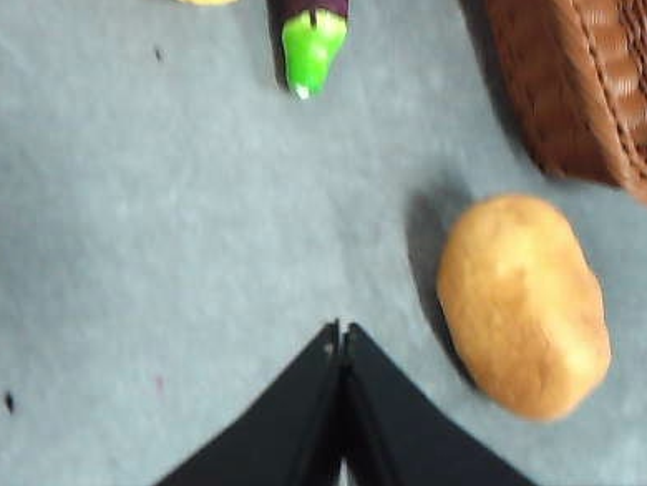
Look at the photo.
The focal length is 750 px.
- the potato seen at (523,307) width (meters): 0.063
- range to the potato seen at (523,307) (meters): 0.277
